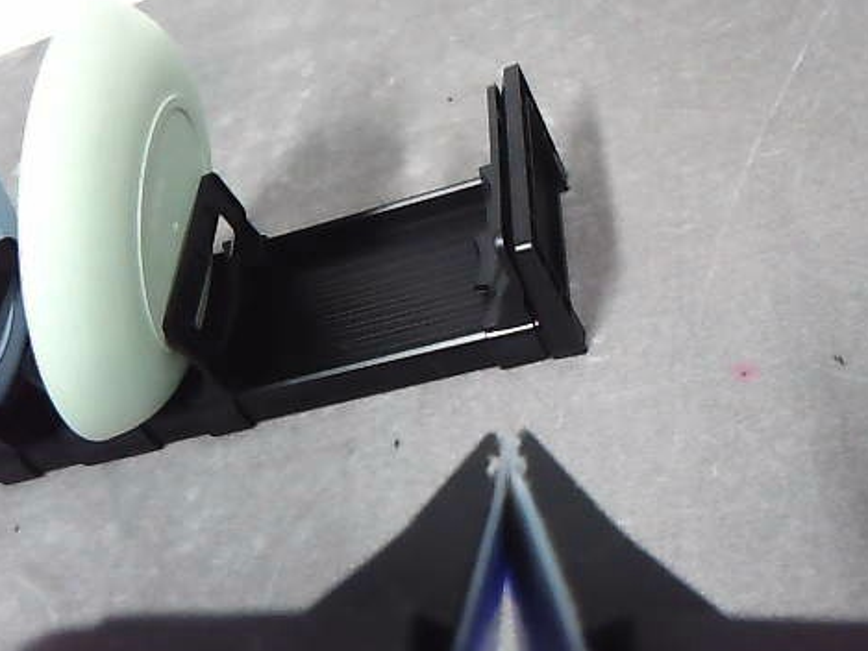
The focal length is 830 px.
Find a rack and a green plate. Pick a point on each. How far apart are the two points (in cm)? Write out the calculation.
Rack: at (522, 213), depth ≈ 33.8 cm
Green plate: at (115, 213), depth ≈ 31.7 cm
Difference in the image plane ≈ 15.4 cm
Depth difference = 33.8 − 31.7 = 2.1 cm
Straight-line distance = √(difference in the image plane² + depth difference²) = √(15.4² + 2.1²) = 15.5 cm
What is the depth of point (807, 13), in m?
0.46
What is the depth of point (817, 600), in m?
0.29
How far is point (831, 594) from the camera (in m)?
0.29
